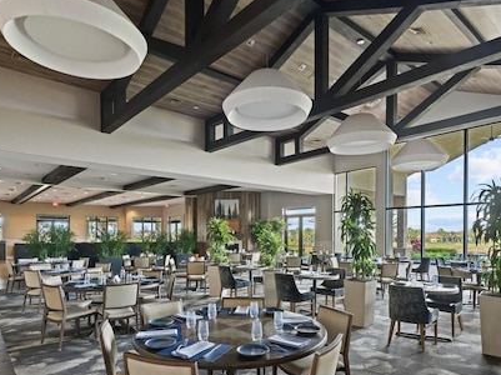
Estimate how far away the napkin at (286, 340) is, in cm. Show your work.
Opposite edges: (268, 337), (307, 344)
True size ≈ 27.3 cm
Size in pixels = √((307 − 268)² + (344 − 337)²) = 40 px
Focal length ≈ 360 px
Distance from the camera = focal length × true size ÷ size in pixels = 360 × 27.3 ÷ 40 = 245.7 cm
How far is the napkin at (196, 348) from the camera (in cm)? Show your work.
Opposite edges: (175, 356), (214, 343)
True size ≈ 25.4 cm
Size in pixels = √((214 − 175)² + (356 − 343)²) = 41 px
Distance from the camera = focal length × true size ÷ size in pixels = 360 × 25.4 ÷ 41 = 223.0 cm
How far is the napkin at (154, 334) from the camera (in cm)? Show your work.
Opposite edges: (135, 335), (178, 332)
True size ≈ 31.0 cm
Size in pixels = √((178 − 135)² + (335 − 332)²) = 43 px
Distance from the camera = focal length × true size ÷ size in pixels = 360 × 31.0 ÷ 43 = 259.5 cm
